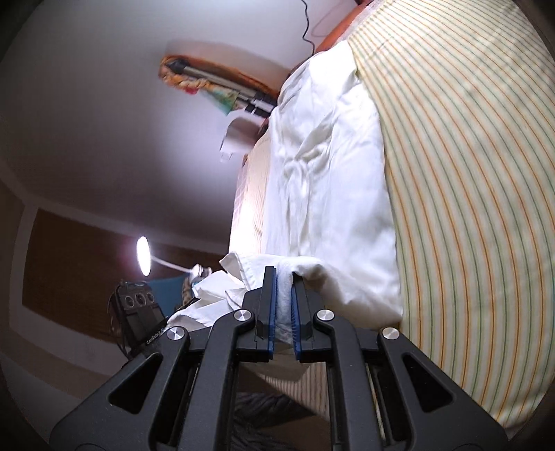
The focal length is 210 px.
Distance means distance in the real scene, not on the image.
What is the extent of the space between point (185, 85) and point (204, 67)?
0.064 m

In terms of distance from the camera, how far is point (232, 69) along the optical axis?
0.412 m

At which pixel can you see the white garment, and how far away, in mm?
(326, 180), 231 mm

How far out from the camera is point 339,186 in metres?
0.206

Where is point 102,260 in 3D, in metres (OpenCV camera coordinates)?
(-1.369, 0.328, 1.229)

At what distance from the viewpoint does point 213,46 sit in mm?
372

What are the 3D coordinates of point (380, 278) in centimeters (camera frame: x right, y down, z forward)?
(7.5, 4.4, 13.9)

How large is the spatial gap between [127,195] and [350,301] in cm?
138.5

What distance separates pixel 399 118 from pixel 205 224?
1.460 meters

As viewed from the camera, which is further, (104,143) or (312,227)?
(104,143)

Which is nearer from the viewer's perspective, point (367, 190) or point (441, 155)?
point (441, 155)

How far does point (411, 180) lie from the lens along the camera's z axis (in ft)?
0.483

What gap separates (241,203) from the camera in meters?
0.615

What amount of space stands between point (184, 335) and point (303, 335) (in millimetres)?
43

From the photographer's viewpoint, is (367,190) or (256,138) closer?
(367,190)

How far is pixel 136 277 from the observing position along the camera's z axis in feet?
4.407

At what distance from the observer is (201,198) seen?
1121 millimetres

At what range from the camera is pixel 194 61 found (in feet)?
1.254

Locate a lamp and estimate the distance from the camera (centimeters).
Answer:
(143, 255), 49.6 centimeters
